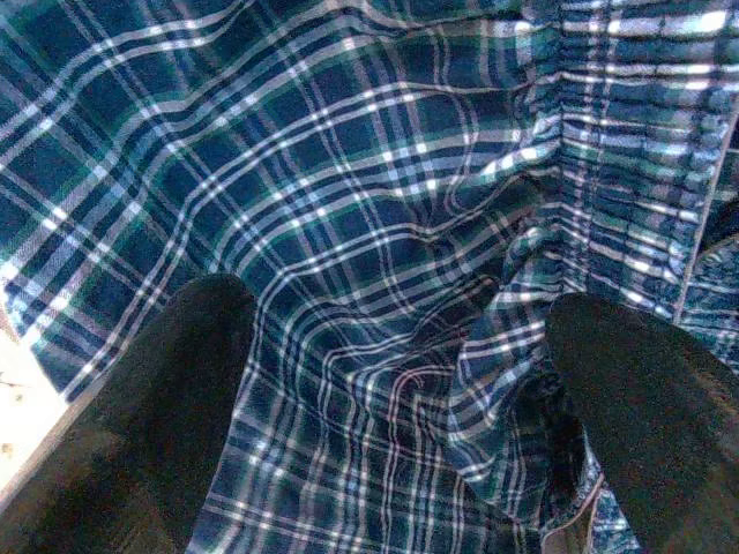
Input: Given the spot at pixel x=193, y=342 and the spot at pixel x=625, y=169, return the one farther from the camera. Reply in plain English.
Output: Comparing how far the spot at pixel x=193, y=342 and the spot at pixel x=625, y=169 are from the camera, the farther is the spot at pixel x=625, y=169.
Input: I need to know: is the spot at pixel x=599, y=74 nearer the camera than the spot at pixel x=655, y=506 is? Return a boolean.
Output: False
Input: depth of the spot at pixel x=598, y=99
[cm] No need to be exact. Reply in plain English.
Output: The image puts the spot at pixel x=598, y=99 at a depth of 12 cm.
Input: What's the camera depth reading for the spot at pixel x=655, y=120 (cm)? No need to be exact. Reply in plain English.
Output: The distance from the camera to the spot at pixel x=655, y=120 is 11 cm.
